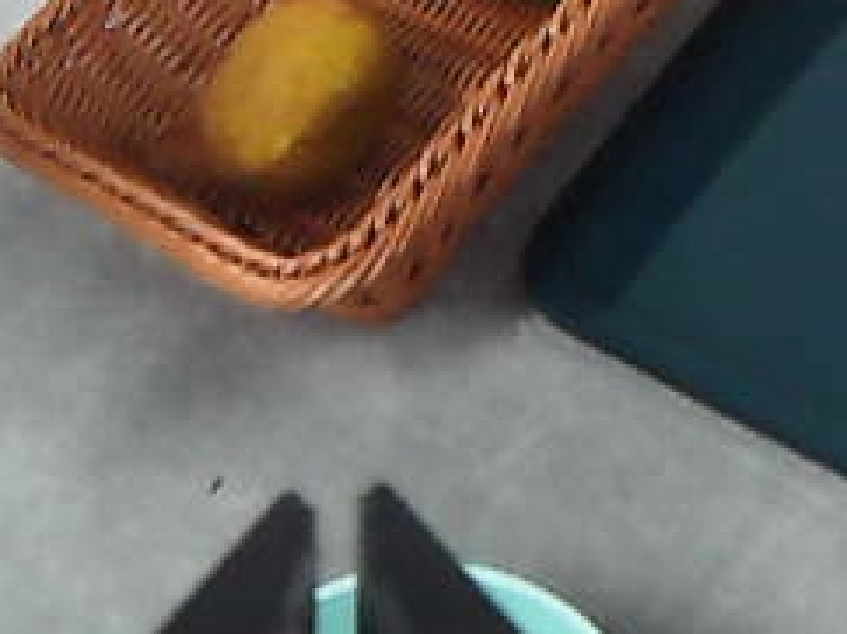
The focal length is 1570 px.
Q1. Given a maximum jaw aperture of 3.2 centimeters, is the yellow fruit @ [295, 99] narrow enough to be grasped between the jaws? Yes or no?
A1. No.

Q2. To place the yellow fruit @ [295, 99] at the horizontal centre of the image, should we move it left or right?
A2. Right.

